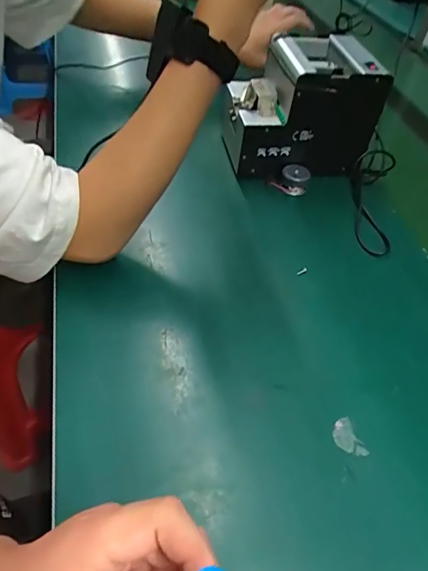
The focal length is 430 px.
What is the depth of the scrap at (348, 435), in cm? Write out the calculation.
Opposite edges: (340, 418), (363, 456)
Physical size: about 3.8 cm
Apparent size = sqrt((363 - 340)^2 + (456 - 418)^2) = 44 px
Depth = focal length * physical size / apparent size = 430 * 3.8 / 44 = 37.1 cm
